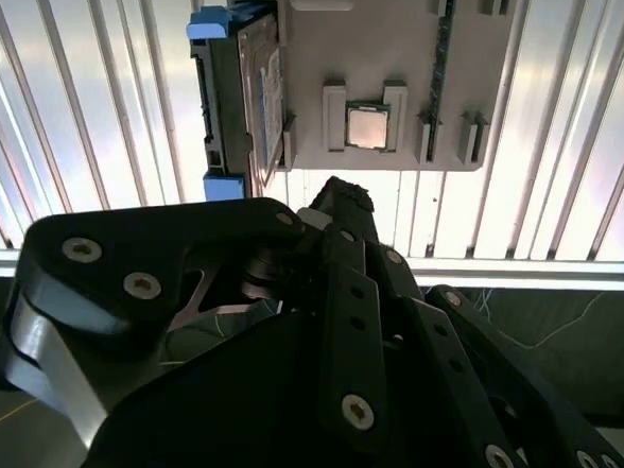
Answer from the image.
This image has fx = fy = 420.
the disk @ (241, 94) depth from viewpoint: 19.3 cm.
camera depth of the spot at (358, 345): 8.1 cm.
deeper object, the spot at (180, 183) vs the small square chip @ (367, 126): The spot at (180, 183).
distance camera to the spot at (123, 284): 7.4 cm.
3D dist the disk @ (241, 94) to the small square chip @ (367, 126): 16.4 cm.
